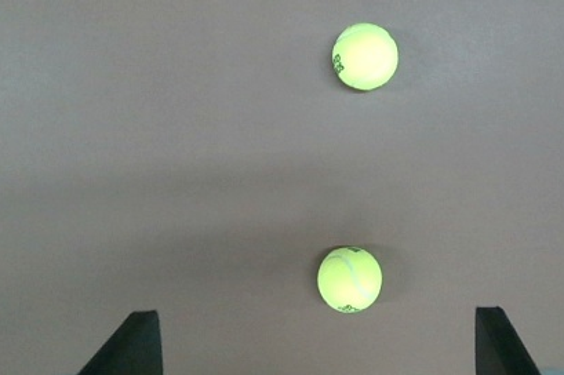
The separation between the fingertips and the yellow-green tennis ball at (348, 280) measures 39 cm.
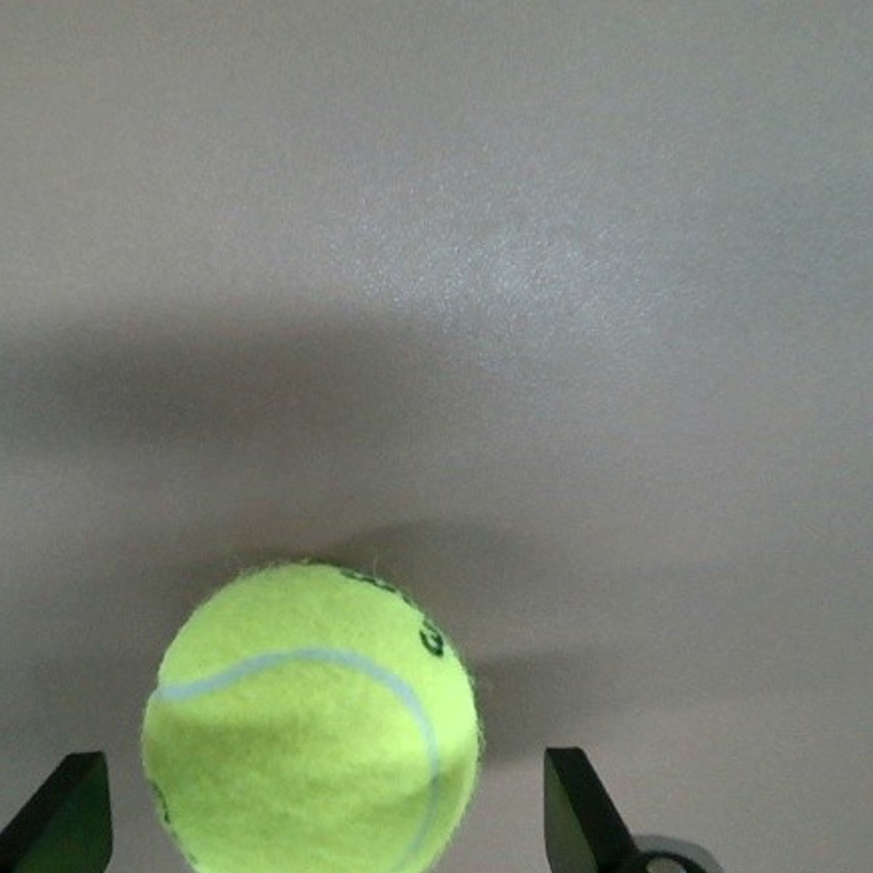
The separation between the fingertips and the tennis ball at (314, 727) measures 4 cm.
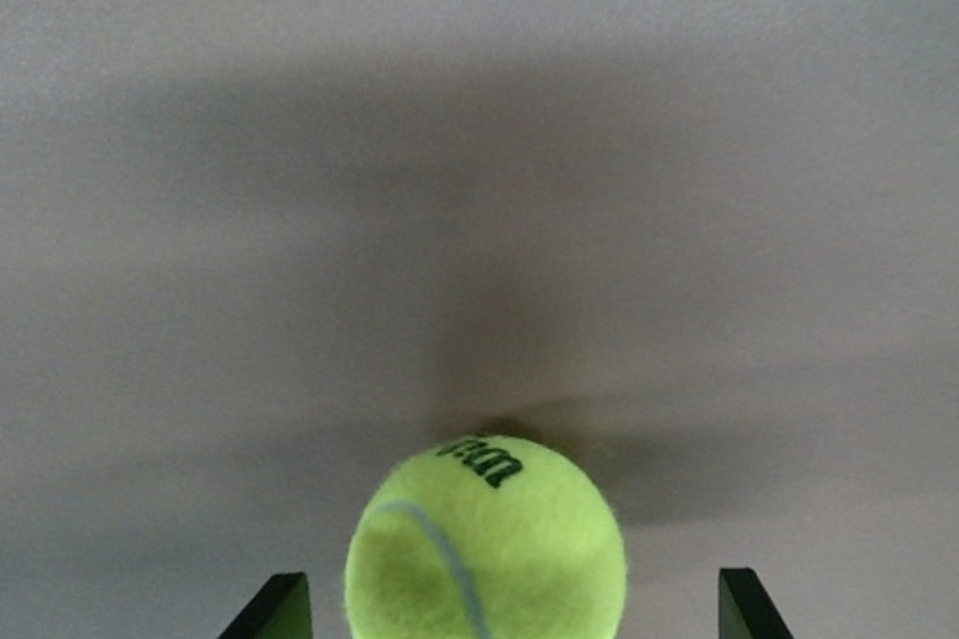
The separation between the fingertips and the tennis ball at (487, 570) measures 3 cm.
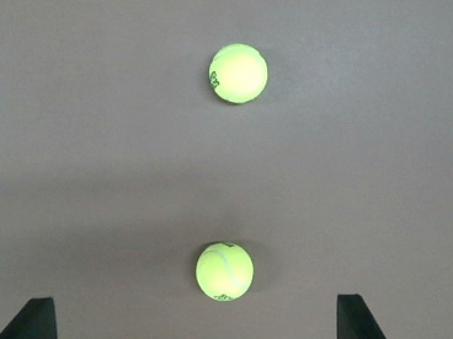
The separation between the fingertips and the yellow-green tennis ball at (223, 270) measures 39 cm.
